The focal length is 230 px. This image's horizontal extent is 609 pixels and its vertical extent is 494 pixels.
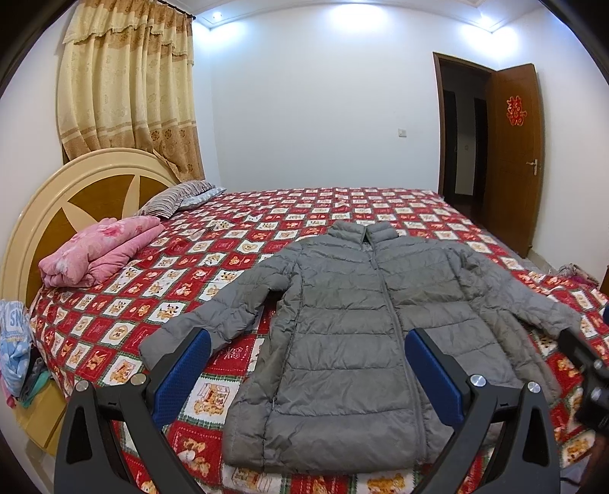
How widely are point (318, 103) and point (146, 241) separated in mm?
2046

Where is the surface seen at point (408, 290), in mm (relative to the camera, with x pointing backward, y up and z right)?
(-449, -61, 211)

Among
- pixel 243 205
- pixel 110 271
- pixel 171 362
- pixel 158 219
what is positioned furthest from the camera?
pixel 243 205

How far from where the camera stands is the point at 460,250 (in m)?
0.531

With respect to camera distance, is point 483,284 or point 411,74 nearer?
point 483,284

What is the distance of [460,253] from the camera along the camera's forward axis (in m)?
0.520

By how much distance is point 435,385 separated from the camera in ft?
0.245

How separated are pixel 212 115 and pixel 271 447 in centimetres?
283.8

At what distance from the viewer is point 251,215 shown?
1.080 metres

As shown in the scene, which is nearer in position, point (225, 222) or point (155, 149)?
point (225, 222)

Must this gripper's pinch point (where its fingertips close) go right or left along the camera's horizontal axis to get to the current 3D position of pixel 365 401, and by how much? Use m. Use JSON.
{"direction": "right", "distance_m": 0.078}

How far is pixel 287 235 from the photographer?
833 millimetres

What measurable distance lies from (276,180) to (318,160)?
1.605ft

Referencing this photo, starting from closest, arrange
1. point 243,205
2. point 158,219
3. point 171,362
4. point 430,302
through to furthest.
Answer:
point 171,362 < point 430,302 < point 158,219 < point 243,205

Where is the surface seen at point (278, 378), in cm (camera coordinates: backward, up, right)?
(-29.7, -16.7, -4.0)

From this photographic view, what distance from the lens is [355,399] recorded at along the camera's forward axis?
265mm

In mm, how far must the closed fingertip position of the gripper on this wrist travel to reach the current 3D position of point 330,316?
286

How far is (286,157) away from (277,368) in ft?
7.570

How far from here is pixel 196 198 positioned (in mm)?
1384

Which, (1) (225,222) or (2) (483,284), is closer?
(2) (483,284)

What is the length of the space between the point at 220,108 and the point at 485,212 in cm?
331.0

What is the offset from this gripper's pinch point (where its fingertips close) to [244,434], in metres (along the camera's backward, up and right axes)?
(-0.079, -0.169, -0.072)

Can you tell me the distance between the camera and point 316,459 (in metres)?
0.193

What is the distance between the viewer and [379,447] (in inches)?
7.71

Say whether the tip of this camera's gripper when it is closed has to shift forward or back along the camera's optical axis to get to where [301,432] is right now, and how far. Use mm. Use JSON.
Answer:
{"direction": "forward", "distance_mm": 90}

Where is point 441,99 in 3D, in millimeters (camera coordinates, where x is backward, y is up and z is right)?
(-1712, 1709, 1423)

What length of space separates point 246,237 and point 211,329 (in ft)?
1.628
